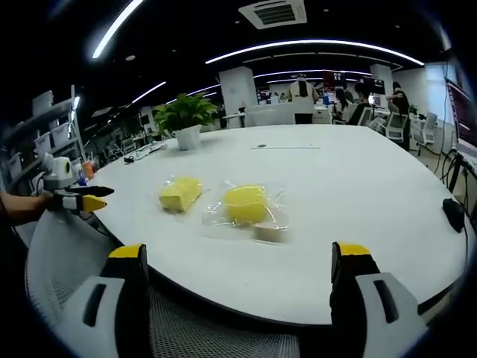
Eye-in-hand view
### Is the yellow silicone block located at (246, 201) more than 1.3 in wide, edge to edge?
[a] No
[b] Yes
b

### Of the two, the potted plant located at (181, 117) and the yellow silicone block located at (246, 201), which one is farther back?
[a] the yellow silicone block
[b] the potted plant
b

### How far from the yellow silicone block located at (246, 201) is the potted plant located at (181, 117)?
[a] 92 in
[b] 14 in
[c] 27 in
[d] 49 in
c

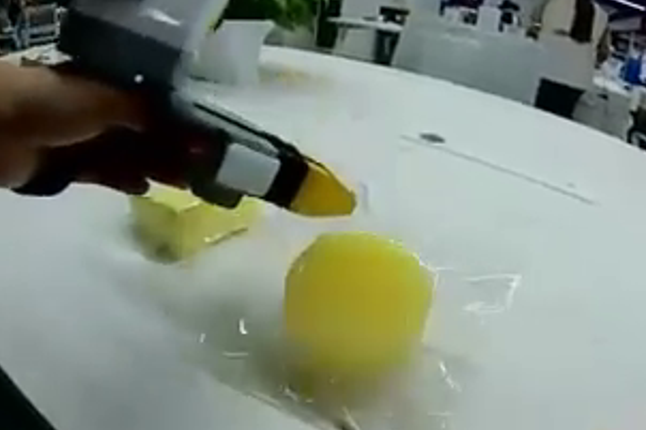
### Is the round yellow block located at (356, 292) more than 4 in wide, edge to edge?
[a] No
[b] Yes
a

### Of the two, the yellow silicone block located at (176, 223) and the round yellow block located at (356, 292), which one is farther back?
[a] the round yellow block
[b] the yellow silicone block
b

### How far from the round yellow block located at (356, 292) is the yellow silicone block located at (176, 223)?
[a] 6 in
[b] 9 in
a

